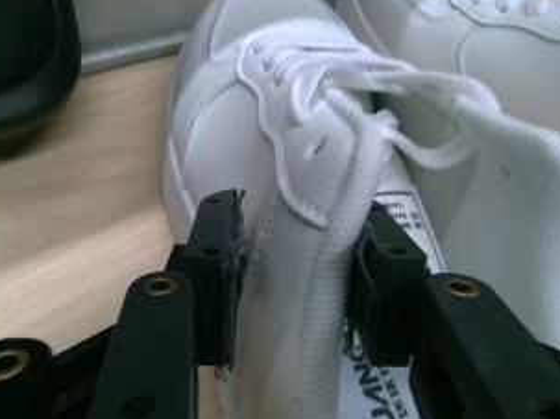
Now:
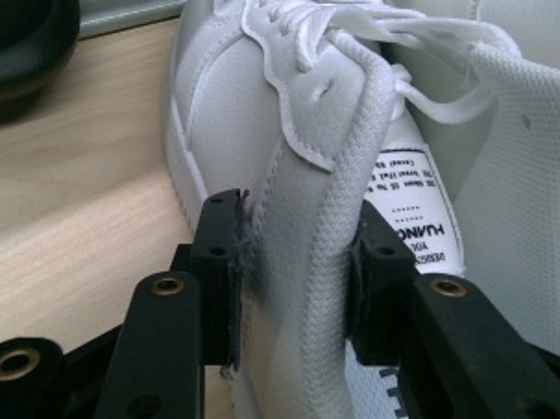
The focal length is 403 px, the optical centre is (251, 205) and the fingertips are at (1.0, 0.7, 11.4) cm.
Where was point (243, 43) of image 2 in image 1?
[237, 88]
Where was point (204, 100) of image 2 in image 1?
[200, 142]
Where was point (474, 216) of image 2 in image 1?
[460, 257]
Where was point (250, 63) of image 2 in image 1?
[245, 108]
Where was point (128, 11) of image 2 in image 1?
[127, 49]
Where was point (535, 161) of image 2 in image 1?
[515, 208]
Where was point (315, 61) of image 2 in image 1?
[308, 116]
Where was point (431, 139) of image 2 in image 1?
[419, 181]
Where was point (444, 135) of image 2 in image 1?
[430, 180]
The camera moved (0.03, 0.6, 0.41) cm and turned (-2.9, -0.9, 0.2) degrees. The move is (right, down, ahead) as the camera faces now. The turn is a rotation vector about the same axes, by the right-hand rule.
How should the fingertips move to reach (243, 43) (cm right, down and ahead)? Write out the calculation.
In image 1: (237, 88)
Lens distortion: small
With the camera's turn undone = (237, 88) rotated by (2.9, 0.9, -0.2) degrees = (243, 66)
Shift in y = 66 - 43 = 23 px
Pixels from centre = 66 - 205 = -139 px
Depth = (focal length · move down - pixels from centre · move ahead) / shift = (403 · 0.6 - (-139) · 0.41) / 23 = (241.8 - (-56.99)) / 23 = 298.79 / 23 = 13.0 cm
Right of the camera = (x - centre x) · depth / focal length = (243 - 251) · 13.0 / 403 = -0.3 cm
Down from the camera = (y - centre y) · depth / focal length = (43 - 205) · 13.0 / 403 = -5.2 cm
From the fingertips = (right, down, depth) - fingertips = (-0.3, -5.2, 13.0) - (1.0, 0.7, 11.4) = (-1.3, -5.9, 1.6) cm
Between the fingers? no
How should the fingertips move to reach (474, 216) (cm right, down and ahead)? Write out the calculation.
In image 1: (460, 257)
Lens distortion: small
With the camera's turn undone = (460, 257) rotated by (2.9, 0.9, -0.2) degrees = (467, 236)
Shift in y = 236 - 216 = 20 px
Pixels from centre = 236 - 205 = 31 px
Depth = (focal length · move down - pixels from centre · move ahead) / shift = (403 · 0.6 - 31 · 0.41) / 20 = (241.8 - 12.71) / 20 = 229.09 / 20 = 11.5 cm
Right of the camera = (x - centre x) · depth / focal length = (474 - 251) · 11.5 / 403 = 6.4 cm
Down from the camera = (y - centre y) · depth / focal length = (216 - 205) · 11.5 / 403 = 0.3 cm
From the fingertips = (right, down, depth) - fingertips = (6.4, 0.3, 11.5) - (1.0, 0.7, 11.4) = (5.4, -0.4, 0.1) cm
Between the fingers? no
